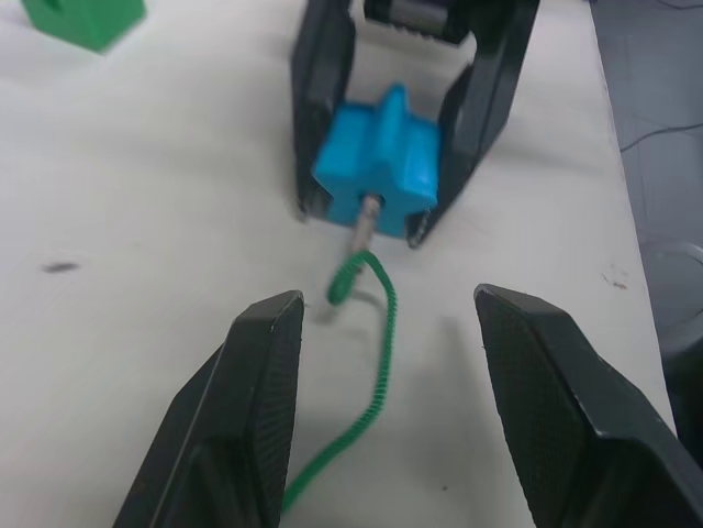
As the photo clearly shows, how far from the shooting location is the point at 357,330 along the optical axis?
11.7cm

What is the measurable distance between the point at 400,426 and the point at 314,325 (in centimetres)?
3.4

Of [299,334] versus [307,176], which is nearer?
[299,334]

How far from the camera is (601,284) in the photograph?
13.6 centimetres

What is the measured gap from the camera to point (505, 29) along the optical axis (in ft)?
0.361

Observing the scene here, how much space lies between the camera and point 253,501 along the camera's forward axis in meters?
0.062

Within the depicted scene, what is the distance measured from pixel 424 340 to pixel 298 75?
0.076 metres

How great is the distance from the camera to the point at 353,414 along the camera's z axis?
0.340ft

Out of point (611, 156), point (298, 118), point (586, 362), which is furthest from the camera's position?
point (611, 156)

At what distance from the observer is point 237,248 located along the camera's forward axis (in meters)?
0.127

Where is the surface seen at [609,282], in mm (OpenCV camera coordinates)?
(82, 7, 137)

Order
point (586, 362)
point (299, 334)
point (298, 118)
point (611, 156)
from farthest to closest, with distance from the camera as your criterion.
point (611, 156) > point (298, 118) > point (299, 334) > point (586, 362)

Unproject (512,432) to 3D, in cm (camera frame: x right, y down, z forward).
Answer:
(2.9, 3.1, 7.7)

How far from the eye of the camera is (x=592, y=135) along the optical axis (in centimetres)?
17.5

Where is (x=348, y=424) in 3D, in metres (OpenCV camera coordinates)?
(-0.001, 0.038, 0.102)

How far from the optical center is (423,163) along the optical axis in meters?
0.117

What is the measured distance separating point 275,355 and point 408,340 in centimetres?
5.5

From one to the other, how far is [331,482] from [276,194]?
85mm

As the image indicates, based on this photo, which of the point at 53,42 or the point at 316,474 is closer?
the point at 316,474

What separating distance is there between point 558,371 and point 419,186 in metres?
0.063

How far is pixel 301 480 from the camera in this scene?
0.095 m

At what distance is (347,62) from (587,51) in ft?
0.487

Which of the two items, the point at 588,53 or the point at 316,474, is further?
the point at 588,53
